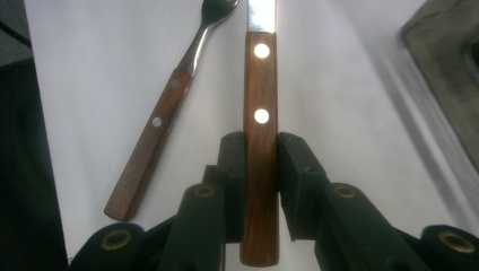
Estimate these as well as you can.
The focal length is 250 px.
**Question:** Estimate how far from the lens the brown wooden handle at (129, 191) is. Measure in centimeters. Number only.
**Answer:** 14.2

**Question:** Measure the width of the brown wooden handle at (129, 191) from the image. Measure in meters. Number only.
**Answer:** 0.014

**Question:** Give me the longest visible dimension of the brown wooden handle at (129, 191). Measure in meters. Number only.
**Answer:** 0.096

